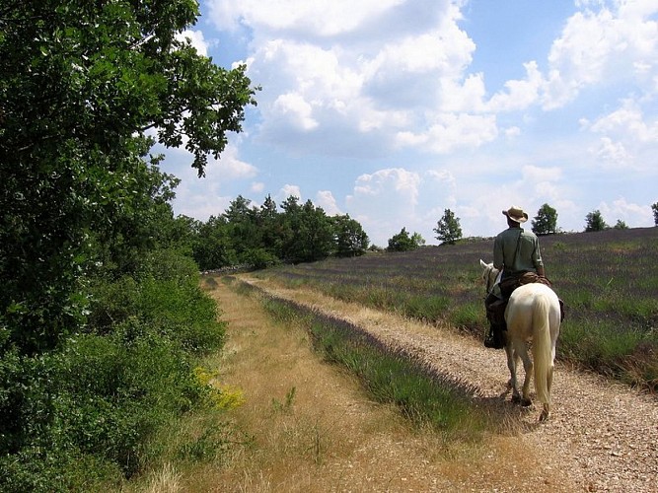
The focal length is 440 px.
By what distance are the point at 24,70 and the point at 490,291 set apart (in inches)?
250

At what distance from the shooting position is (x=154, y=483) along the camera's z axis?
3.88 m

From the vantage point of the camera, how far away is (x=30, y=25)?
3182 mm

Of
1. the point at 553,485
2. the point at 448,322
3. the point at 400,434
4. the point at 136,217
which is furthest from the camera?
the point at 448,322

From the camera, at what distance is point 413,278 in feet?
66.4

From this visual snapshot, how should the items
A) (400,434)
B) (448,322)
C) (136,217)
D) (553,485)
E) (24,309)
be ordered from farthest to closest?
(448,322)
(136,217)
(400,434)
(553,485)
(24,309)

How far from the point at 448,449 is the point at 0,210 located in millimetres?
4489

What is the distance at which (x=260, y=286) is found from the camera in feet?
103

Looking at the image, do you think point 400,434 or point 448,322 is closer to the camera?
point 400,434

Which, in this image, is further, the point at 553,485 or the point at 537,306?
the point at 537,306

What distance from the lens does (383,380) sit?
241 inches

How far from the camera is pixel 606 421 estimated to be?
16.9 feet

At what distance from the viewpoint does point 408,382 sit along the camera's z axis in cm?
575

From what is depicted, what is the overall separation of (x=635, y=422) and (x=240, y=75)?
250 inches

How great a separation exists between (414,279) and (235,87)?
1535cm

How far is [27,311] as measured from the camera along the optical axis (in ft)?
10.6

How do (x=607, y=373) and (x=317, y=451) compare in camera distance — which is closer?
(x=317, y=451)

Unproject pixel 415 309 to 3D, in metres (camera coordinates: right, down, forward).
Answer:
(2.61, 1.89, 13.25)

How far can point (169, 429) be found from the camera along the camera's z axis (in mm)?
4898

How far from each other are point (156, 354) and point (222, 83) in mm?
3700

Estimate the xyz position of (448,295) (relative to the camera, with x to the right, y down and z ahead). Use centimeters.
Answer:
(384, 157, 1416)

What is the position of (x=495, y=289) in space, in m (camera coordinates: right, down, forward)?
(2.51, 0.65, 6.62)

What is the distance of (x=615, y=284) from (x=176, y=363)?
11413 mm
